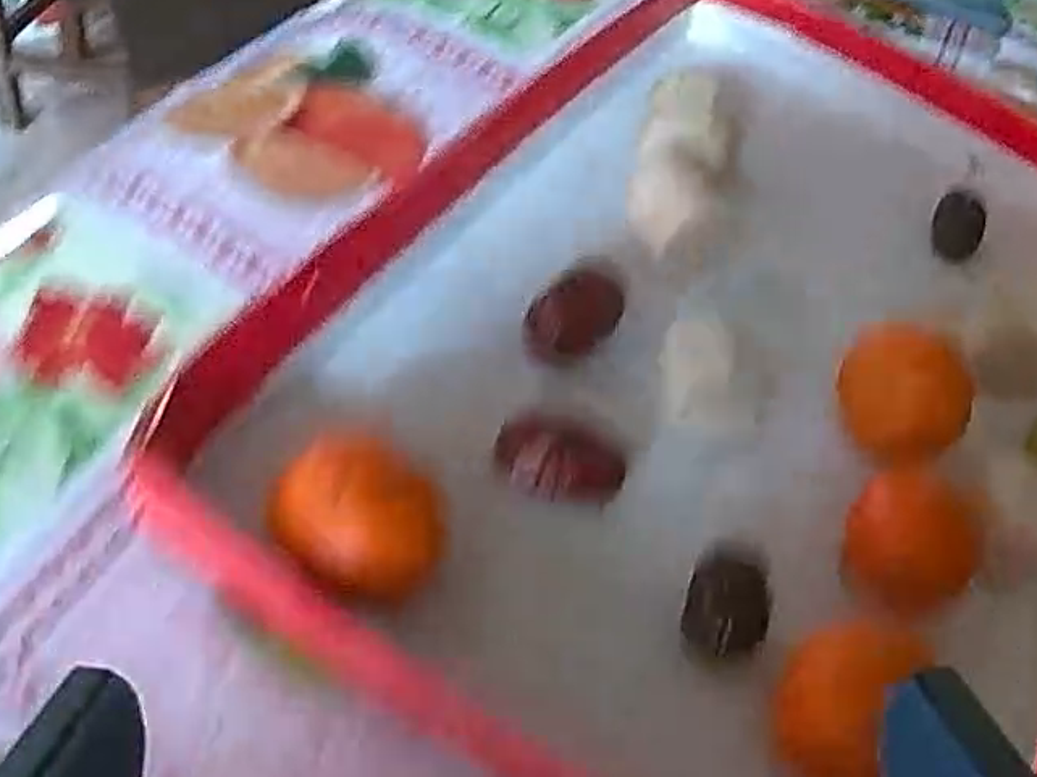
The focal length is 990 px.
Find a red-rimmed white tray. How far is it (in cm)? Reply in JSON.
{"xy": [543, 655], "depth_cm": 20.0}
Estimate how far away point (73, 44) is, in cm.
150.5
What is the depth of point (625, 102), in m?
0.328
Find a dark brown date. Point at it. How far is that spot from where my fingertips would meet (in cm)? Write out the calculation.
Where the fingertips would meet: pixel (506, 658), depth ~ 13.1 cm
Dark brown date: pixel (553, 457), depth ~ 21.3 cm
Forward = object depth - fingertip depth = 21.3 - 13.1 = 8.2 cm
Right of the fingertips ~ 1.0 cm
Down from the fingertips ~ -2.2 cm
Straight-line distance = sqrt(forward**2 + right**2 + down**2) = sqrt(8.2**2 + 1.0**2 + (-2.2)**2) = 8.5 cm
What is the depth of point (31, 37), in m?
1.525
